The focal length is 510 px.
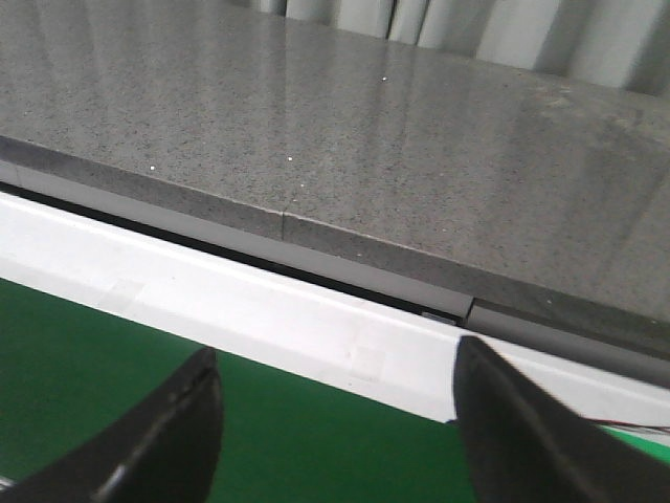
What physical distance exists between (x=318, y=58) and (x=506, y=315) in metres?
0.595

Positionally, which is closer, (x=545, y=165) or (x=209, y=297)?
(x=209, y=297)

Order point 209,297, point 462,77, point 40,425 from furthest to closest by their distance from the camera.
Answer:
point 462,77
point 209,297
point 40,425

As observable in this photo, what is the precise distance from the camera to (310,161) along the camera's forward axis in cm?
65.4

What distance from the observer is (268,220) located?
57.2 centimetres

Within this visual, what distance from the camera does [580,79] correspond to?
102.1cm

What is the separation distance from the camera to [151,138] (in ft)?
2.142

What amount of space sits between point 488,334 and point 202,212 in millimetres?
355

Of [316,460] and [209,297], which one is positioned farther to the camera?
[209,297]

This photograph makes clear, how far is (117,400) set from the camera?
0.397 m

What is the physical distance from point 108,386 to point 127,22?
78.4 centimetres

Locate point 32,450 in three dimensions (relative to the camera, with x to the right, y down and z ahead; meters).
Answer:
(-0.208, 0.146, 0.361)

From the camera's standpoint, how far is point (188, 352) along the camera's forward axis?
43.5 cm

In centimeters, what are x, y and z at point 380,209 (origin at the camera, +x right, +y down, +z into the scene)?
(5.6, -3.5, 58.9)

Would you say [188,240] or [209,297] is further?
[188,240]

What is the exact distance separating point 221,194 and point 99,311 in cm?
18.4

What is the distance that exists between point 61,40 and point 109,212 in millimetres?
394

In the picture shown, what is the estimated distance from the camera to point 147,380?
0.412m

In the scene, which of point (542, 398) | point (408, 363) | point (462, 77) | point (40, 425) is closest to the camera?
point (542, 398)

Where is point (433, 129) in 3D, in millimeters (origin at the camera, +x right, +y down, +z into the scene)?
(151, -162, 763)

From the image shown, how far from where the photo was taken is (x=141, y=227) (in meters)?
0.659

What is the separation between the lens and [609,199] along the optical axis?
657 mm

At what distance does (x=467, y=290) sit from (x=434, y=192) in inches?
5.57
